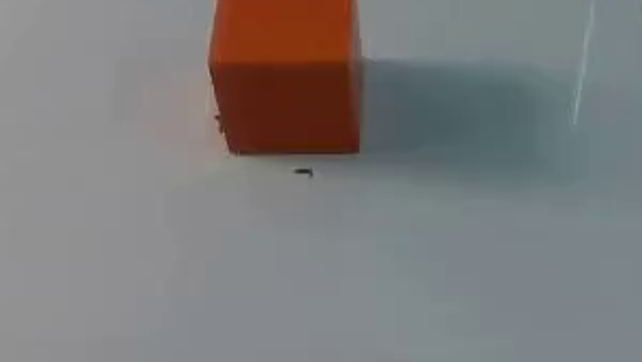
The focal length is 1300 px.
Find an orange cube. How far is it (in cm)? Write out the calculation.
Pixel: (287, 35)
Edge pixels: (210, 59), (360, 59)
Size in the image = 360 − 210 = 150 px
Real size ≈ 5.1 cm
Distance = focal length × real size ÷ size in the image = 1300 × 5.1 ÷ 150 = 44.2 cm
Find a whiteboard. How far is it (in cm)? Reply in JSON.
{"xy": [78, 315], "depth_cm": 44.1}
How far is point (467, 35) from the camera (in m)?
0.523
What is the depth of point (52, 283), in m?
0.449
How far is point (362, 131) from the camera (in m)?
0.491
